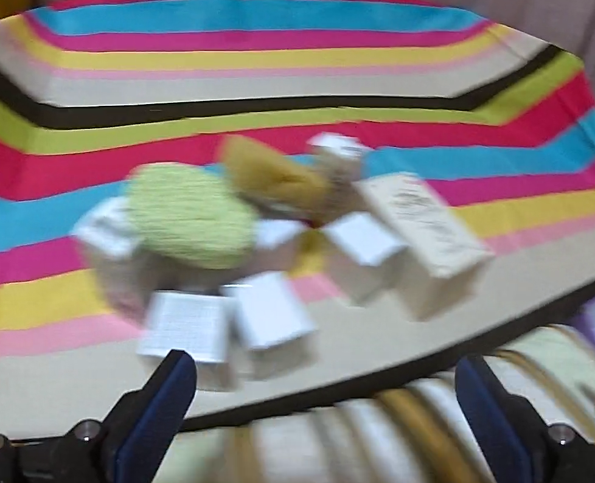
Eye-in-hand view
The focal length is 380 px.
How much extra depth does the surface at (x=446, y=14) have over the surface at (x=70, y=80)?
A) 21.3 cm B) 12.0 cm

A) 21.3 cm

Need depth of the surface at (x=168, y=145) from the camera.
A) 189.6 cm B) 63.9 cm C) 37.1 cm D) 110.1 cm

C) 37.1 cm

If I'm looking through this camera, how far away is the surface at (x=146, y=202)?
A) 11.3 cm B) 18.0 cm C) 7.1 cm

B) 18.0 cm

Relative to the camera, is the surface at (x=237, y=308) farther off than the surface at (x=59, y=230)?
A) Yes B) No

B) No

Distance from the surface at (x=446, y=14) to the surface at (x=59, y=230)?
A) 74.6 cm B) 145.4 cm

A) 74.6 cm

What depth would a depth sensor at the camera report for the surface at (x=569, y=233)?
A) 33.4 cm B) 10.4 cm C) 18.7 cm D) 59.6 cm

A) 33.4 cm

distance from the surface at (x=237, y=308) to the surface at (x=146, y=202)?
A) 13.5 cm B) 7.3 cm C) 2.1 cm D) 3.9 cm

B) 7.3 cm

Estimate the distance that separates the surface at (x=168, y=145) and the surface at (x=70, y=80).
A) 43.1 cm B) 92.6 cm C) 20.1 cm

C) 20.1 cm

